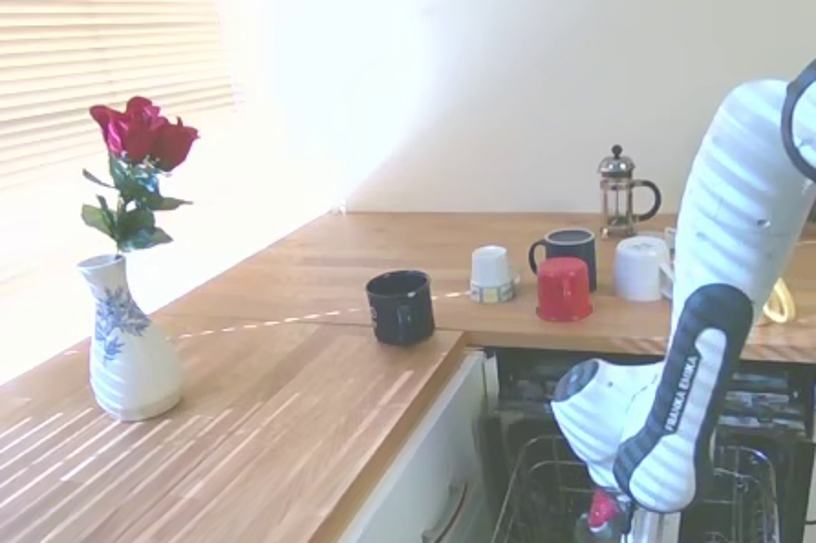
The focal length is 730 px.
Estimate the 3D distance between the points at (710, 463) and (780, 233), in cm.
23.0
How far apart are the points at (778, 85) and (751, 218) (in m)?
0.11
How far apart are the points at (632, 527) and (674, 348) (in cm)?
27.3
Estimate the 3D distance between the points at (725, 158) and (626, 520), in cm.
43.1
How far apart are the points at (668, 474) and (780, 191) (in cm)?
28.4
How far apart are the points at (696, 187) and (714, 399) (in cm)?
19.4
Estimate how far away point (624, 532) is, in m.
0.81
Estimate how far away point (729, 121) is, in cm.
60.9
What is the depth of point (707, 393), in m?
0.67
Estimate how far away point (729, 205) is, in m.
0.62
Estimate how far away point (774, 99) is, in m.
0.59
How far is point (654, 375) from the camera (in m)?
0.80
